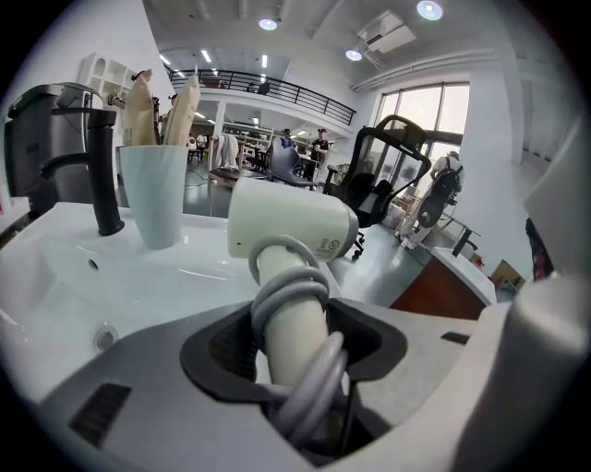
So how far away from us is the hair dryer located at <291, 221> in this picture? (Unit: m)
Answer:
0.113 meters
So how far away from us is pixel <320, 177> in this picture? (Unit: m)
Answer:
1.973 meters
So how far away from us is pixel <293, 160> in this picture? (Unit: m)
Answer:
1.591 meters
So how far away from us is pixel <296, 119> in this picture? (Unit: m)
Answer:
4.629 meters
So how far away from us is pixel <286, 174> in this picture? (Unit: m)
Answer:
1.539 meters
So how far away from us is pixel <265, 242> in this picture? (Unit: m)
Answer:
0.103 meters
